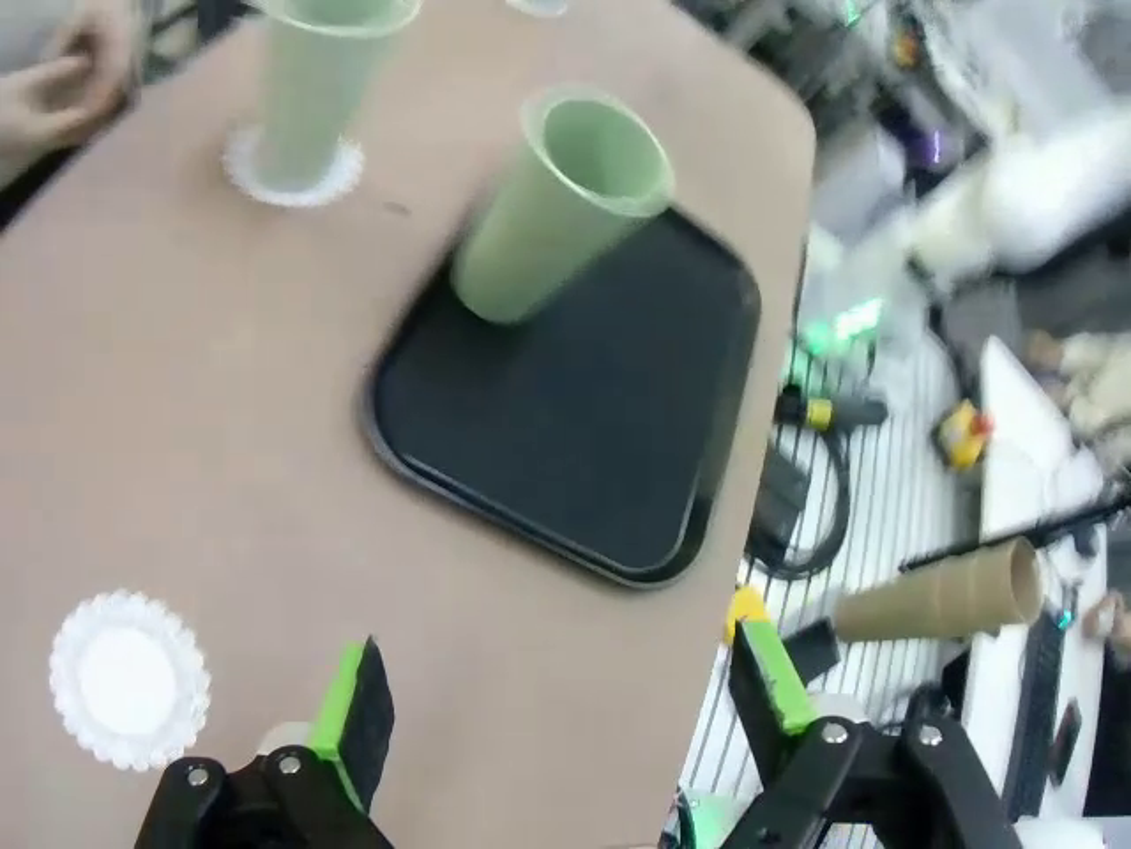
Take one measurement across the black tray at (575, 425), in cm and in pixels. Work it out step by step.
Physical size ≈ 25.9 cm
Edge pixels: (426, 290), (730, 438)
Size in the image = √((730 − 426)² + (438 − 290)²) = 338 px
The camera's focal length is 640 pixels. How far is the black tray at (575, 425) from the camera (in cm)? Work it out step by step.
Distance from the camera = focal length × physical size ÷ size in the image = 640 × 25.9 ÷ 338 = 49.0 cm
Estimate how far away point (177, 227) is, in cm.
36.5
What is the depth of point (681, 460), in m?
0.480
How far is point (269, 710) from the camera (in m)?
0.308
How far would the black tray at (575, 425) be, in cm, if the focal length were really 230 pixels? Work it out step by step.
Distance from the camera = focal length × physical size ÷ size in the image = 230 × 25.9 ÷ 338 = 17.6 cm
